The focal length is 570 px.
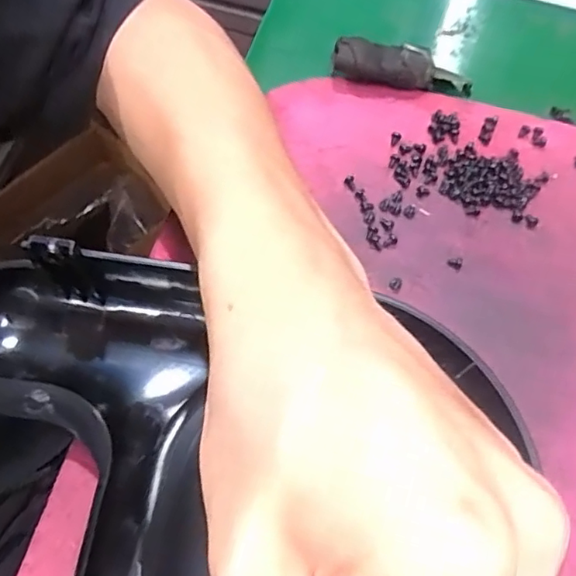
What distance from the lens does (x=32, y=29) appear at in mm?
243

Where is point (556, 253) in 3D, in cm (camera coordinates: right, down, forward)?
(12.5, -1.6, 25.9)

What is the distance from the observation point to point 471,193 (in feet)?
0.874

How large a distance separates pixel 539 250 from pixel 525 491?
0.573ft

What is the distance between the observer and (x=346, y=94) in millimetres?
291

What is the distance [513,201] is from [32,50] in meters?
0.226

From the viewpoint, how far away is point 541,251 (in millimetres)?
259

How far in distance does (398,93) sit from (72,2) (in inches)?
6.26

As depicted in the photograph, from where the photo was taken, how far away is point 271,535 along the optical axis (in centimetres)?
11.7

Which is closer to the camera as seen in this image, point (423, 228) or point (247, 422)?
point (247, 422)

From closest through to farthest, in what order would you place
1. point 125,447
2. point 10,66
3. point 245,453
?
point 245,453
point 125,447
point 10,66

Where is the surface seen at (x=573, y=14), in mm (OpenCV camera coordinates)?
(171, -162, 332)

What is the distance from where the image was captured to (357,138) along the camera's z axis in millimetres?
278

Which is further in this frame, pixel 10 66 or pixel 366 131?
pixel 366 131

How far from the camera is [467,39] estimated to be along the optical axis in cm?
32.4

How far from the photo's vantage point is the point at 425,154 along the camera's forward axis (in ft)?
0.904

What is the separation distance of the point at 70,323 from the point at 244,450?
0.126 metres

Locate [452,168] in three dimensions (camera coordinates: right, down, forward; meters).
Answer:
(0.080, -0.057, 0.271)

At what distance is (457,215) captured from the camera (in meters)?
0.264

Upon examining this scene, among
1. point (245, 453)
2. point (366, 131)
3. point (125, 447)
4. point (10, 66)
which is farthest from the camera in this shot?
point (366, 131)

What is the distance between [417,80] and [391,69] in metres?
0.015

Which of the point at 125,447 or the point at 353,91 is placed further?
the point at 353,91

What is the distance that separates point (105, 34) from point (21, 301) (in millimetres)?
125
